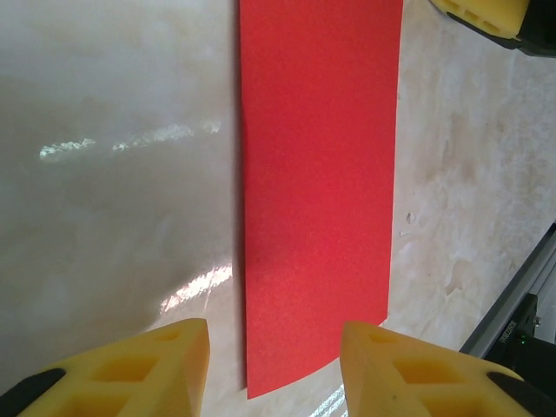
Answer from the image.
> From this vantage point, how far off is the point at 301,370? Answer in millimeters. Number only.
149
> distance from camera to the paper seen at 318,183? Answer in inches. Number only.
5.5
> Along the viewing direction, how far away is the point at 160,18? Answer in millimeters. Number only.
91
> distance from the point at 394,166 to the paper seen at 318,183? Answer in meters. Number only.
0.060
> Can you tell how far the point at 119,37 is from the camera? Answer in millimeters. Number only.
85
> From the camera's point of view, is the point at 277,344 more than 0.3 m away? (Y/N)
N
